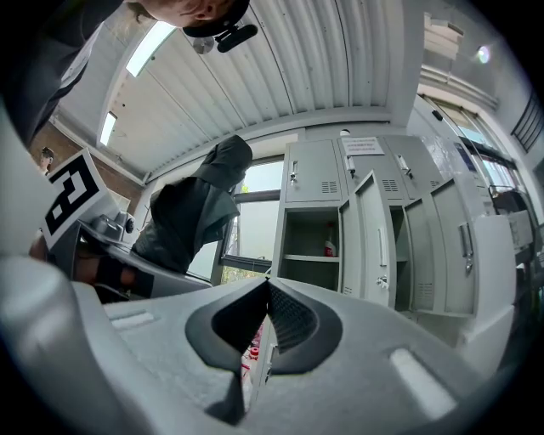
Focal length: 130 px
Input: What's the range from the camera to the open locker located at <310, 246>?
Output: 88.2 cm
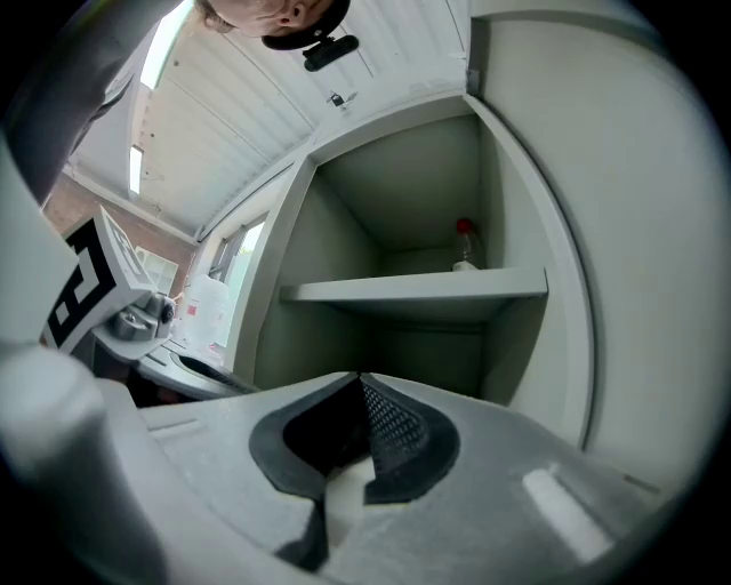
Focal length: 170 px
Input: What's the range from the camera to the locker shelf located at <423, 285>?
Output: 14.5 cm
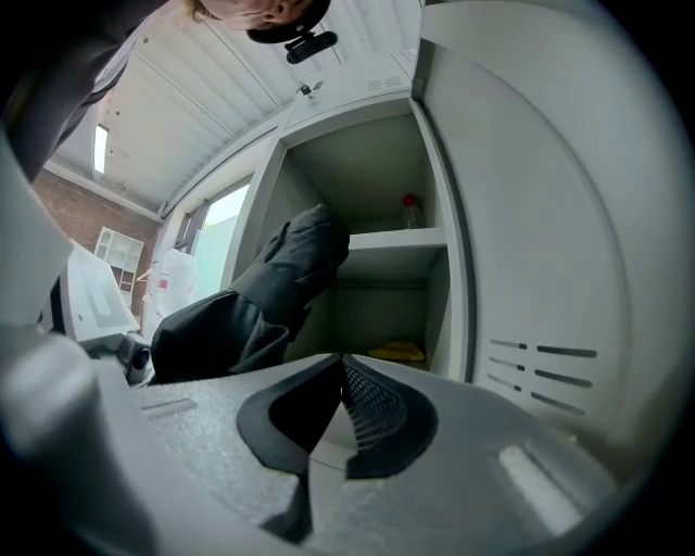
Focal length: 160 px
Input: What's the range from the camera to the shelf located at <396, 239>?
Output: 19.0 cm
